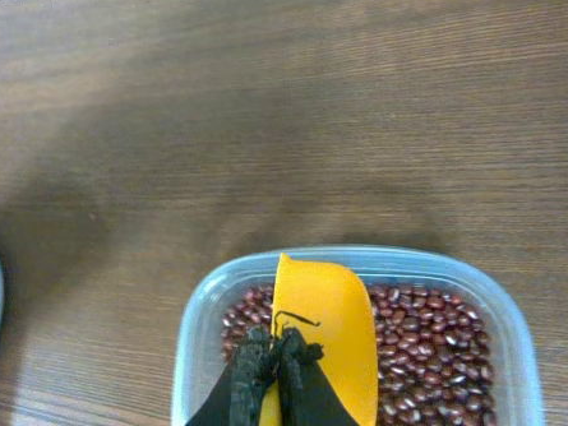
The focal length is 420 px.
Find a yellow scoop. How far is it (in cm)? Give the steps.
Location: (321, 292)
Edges: (283, 253), (377, 376)
Span in the image = √((377 − 283)² + (376 − 253)²) = 155 px
True span ≈ 4.7 cm
Distance = focal length × true span ÷ span in the image = 420 × 4.7 ÷ 155 = 12.7 cm
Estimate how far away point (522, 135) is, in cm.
26.0
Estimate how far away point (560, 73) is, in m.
0.264
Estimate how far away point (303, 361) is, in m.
0.074
